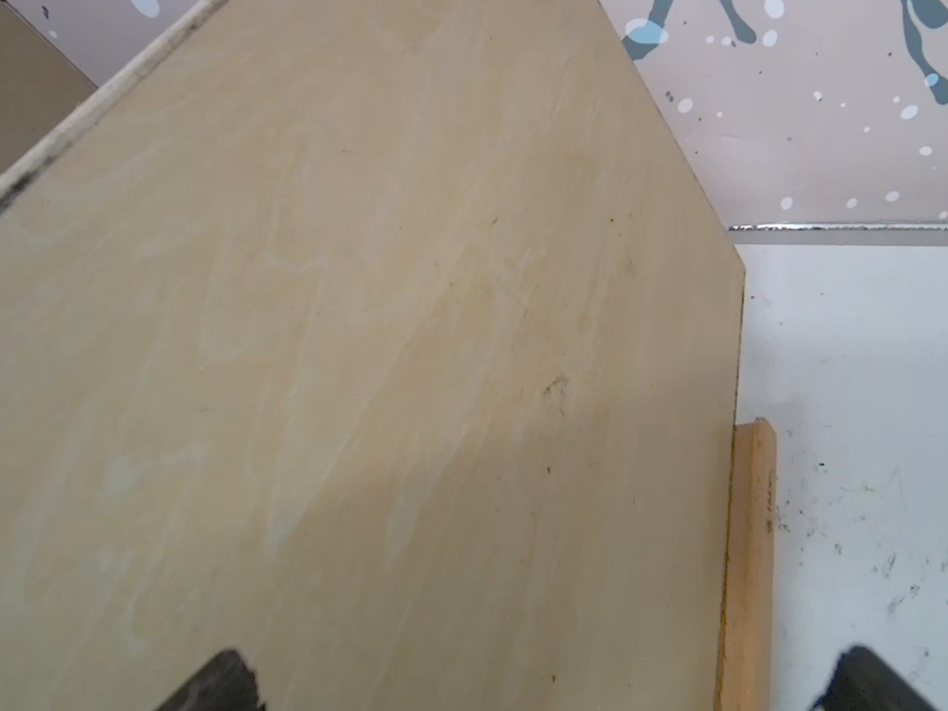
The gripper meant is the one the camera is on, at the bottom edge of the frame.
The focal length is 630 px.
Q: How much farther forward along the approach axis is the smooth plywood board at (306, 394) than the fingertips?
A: about 2.5 in
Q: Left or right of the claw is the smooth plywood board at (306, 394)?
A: left
